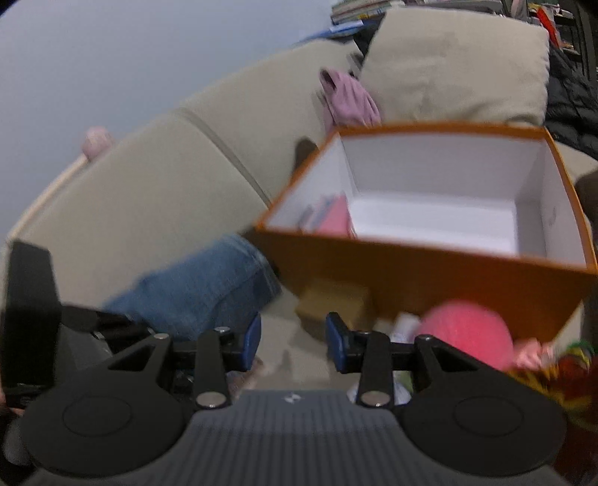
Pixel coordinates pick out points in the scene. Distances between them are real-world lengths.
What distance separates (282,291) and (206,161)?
0.256m

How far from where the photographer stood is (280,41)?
78.8cm

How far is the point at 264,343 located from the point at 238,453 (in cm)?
29.4

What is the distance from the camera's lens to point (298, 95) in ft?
1.846

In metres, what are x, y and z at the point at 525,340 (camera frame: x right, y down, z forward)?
(0.209, 0.080, 0.181)

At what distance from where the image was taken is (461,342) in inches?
6.34

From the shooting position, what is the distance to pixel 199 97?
1.558 ft

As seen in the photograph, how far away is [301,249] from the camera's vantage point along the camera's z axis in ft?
0.855

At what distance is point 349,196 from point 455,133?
19.0 cm

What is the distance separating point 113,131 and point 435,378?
70.8 centimetres

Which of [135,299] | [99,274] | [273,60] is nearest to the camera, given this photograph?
[135,299]

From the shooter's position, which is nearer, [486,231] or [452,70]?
[486,231]

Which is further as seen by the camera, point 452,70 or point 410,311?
point 452,70

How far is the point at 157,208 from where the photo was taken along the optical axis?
390 mm

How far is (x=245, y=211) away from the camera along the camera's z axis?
1.545ft

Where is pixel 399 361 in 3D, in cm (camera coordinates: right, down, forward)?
(3.5, 3.7, 8.4)

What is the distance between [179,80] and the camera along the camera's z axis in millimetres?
592

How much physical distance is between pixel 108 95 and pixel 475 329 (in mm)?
765

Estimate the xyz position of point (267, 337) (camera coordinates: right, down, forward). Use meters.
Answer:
(-0.034, 0.103, 0.326)

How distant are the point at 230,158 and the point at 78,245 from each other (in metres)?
0.297

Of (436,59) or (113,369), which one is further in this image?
(436,59)

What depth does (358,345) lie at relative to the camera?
9.3cm

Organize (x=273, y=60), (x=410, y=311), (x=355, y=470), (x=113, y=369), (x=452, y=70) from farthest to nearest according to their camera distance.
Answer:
(x=273, y=60), (x=452, y=70), (x=410, y=311), (x=113, y=369), (x=355, y=470)
